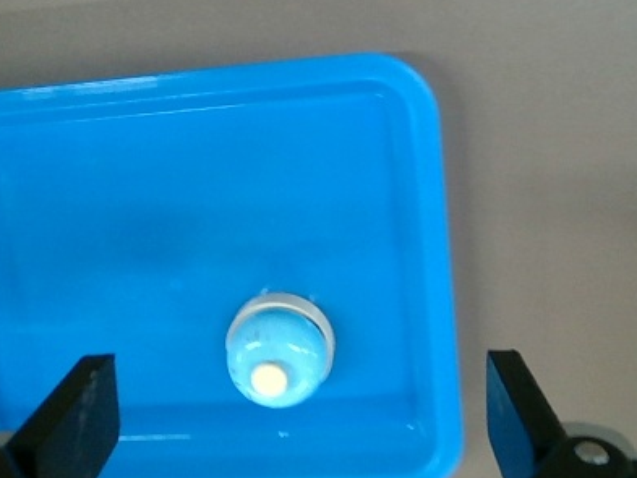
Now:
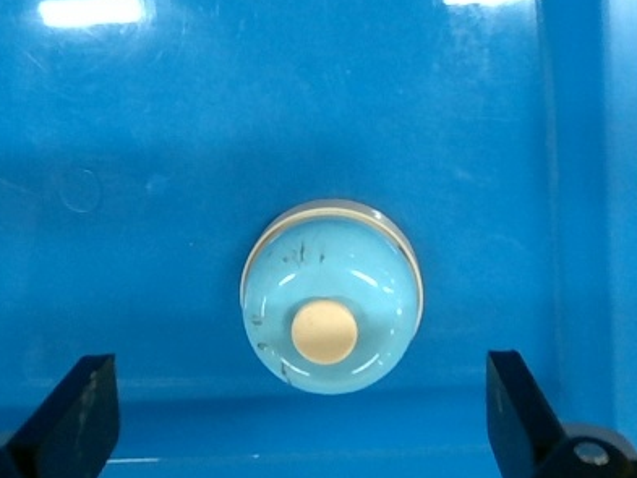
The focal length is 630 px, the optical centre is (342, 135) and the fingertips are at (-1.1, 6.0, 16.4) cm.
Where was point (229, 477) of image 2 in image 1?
[227, 447]
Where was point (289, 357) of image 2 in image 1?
[252, 391]
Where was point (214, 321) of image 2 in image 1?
[213, 359]
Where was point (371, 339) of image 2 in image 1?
[297, 381]
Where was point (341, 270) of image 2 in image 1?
[279, 344]
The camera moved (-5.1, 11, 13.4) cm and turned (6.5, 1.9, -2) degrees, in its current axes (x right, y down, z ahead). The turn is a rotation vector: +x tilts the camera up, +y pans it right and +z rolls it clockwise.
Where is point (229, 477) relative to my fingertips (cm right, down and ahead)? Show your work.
Match in image 1: (227, 447)
Lens distortion: too large to triangulate
Depth by eye ≈ 23.1 cm
Right of the camera ≈ -4.2 cm
Down from the camera ≈ 12.7 cm
From the fingertips = (right, down, depth) − fingertips = (-4.2, 12.7, 23.1) − (-1.1, 6.0, 16.4) = (-3.1, 6.7, 6.7) cm
Between the fingers? no
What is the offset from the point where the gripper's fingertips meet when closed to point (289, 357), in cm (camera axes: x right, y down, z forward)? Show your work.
Match in image 1: (252, 391)
Lens distortion: small
With the camera's turn undone = (252, 391) rotated by (-6.5, -1.9, 2) degrees = (214, 477)
Shift in y = 477 − 357 = 120 px
Pixels from centre = 477 − 135 = 342 px
Depth = (focal length × move down − pixels from centre × move ahead) ÷ shift = (630 × 11 − 342 × 13.4) ÷ 120 = (6930 − 4582.8) ÷ 120 = 2347.2 ÷ 120 = 19.6 cm
Right of the camera = (x − centre x) × depth ÷ focal length = (289 − 342) × 19.6 ÷ 630 = -1.6 cm
Down from the camera = (y − centre y) × depth ÷ focal length = (357 − 135) × 19.6 ÷ 630 = 6.9 cm
From the fingertips = (right, down, depth) − fingertips = (-1.6, 6.9, 19.6) − (-1.1, 6.0, 16.4) = (-0.5, 0.9, 3.2) cm
Between the fingers? no
